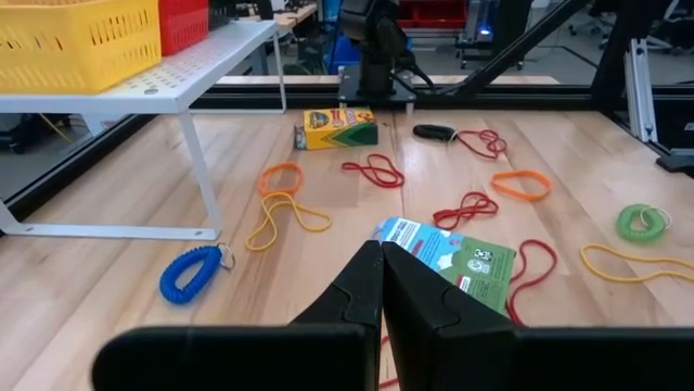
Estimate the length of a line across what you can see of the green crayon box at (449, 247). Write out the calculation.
Physical span ≈ 10.0 cm
Opposite edges: (398, 216), (508, 283)
Span in pixels = sqrt((508 - 398)^2 + (283 - 216)^2) = 129 px
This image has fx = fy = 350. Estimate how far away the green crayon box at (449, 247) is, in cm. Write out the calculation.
Distance from the camera = focal length * physical span / span in pixels = 350 * 10.0 / 129 = 27.1 cm
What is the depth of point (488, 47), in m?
3.288
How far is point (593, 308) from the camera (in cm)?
25.7
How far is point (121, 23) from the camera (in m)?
0.261
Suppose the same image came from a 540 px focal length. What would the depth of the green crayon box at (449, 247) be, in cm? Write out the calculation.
Distance from the camera = focal length * physical span / span in pixels = 540 * 10.0 / 129 = 41.9 cm
